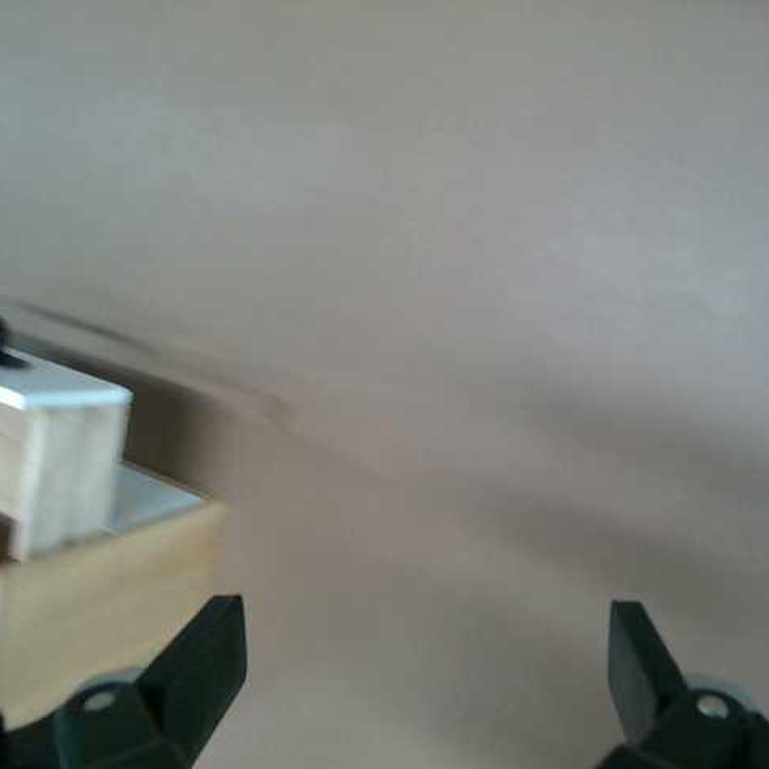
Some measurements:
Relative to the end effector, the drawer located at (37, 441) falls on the left.
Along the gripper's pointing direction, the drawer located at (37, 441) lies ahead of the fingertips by 0.232 m.
